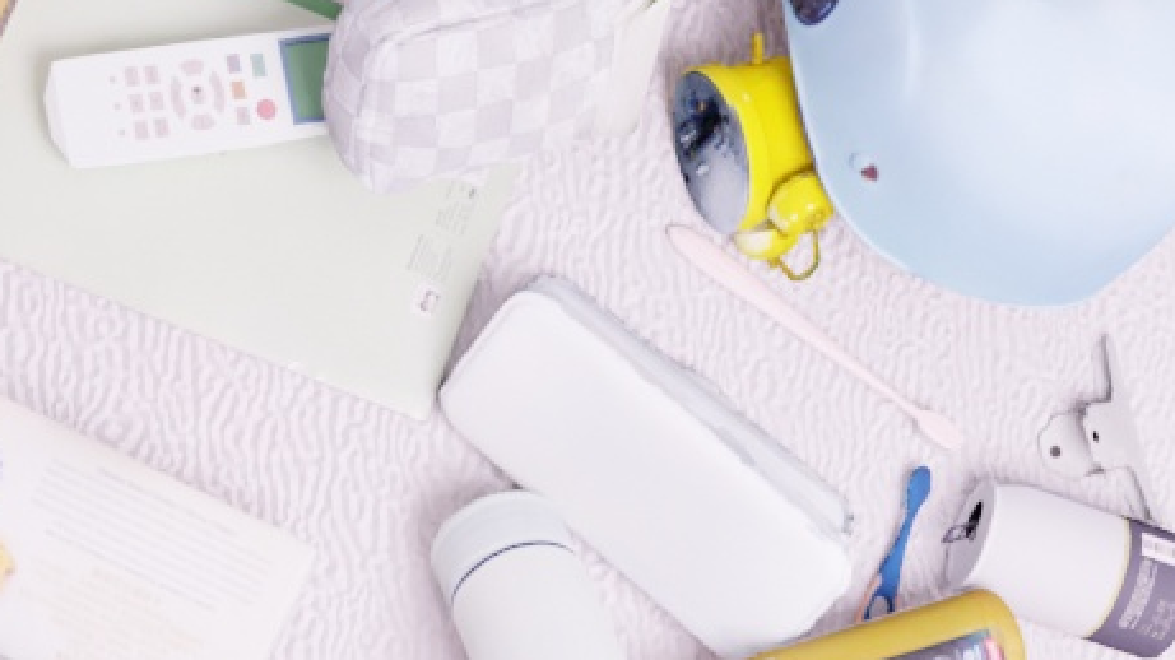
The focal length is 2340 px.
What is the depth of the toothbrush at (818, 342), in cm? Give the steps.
Edges: (668, 224), (960, 445)
Actual size across the view ≈ 18.3 cm
Size in pixels = √((960 − 668)² + (445 − 224)²) = 366 px
Distance = focal length × actual size ÷ size in pixels = 2340 × 18.3 ÷ 366 = 117.0 cm
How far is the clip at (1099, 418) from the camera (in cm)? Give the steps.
Edges: (1102, 333), (1154, 523)
Actual size across the view ≈ 10.0 cm
Size in pixels = √((1154 − 1102)² + (523 − 333)²) = 197 px
Distance = focal length × actual size ÷ size in pixels = 2340 × 10.0 ÷ 197 = 118.8 cm
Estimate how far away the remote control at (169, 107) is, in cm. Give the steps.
Edges: (44, 116), (324, 81)
Actual size across the view ≈ 13.3 cm
Size in pixels = √((324 − 44)² + (116 − 81)²) = 282 px
Distance = focal length × actual size ÷ size in pixels = 2340 × 13.3 ÷ 282 = 110.4 cm
